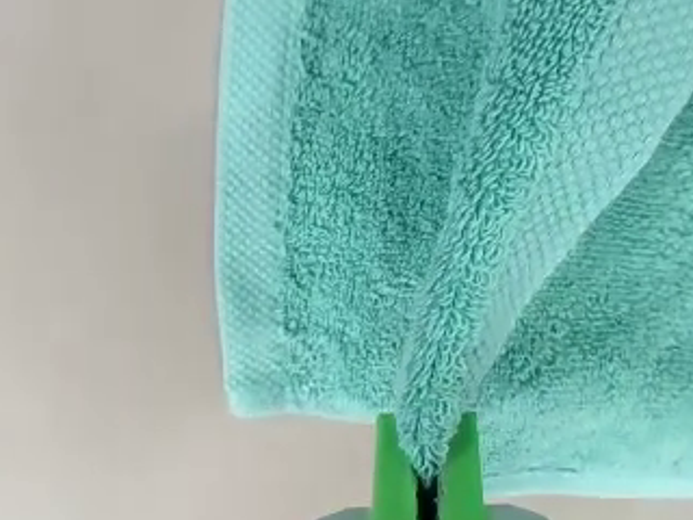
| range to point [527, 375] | 8.5 in |
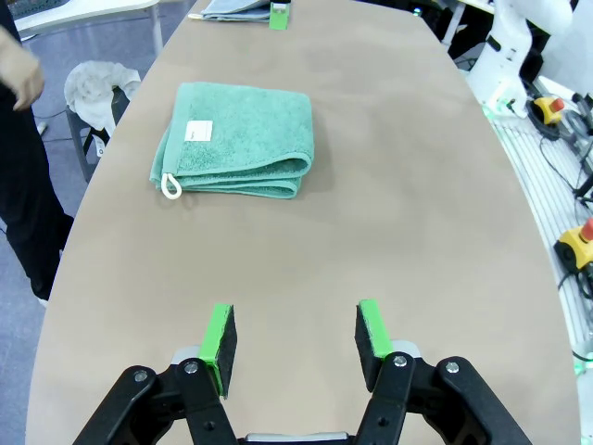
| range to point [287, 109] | 16.2 in |
